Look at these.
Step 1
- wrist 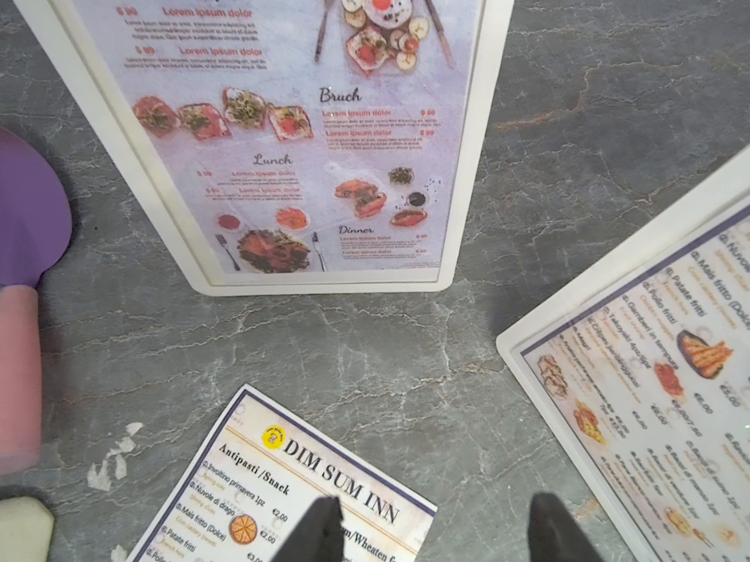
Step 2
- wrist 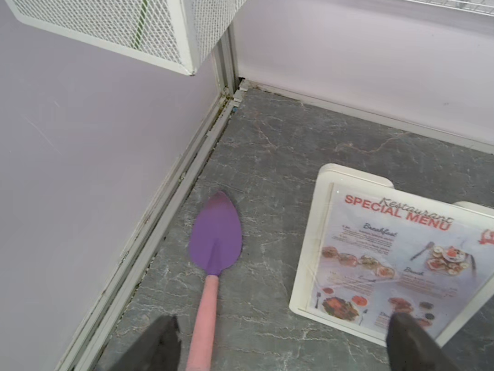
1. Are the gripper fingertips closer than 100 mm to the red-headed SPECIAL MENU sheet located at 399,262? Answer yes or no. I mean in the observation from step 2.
No.
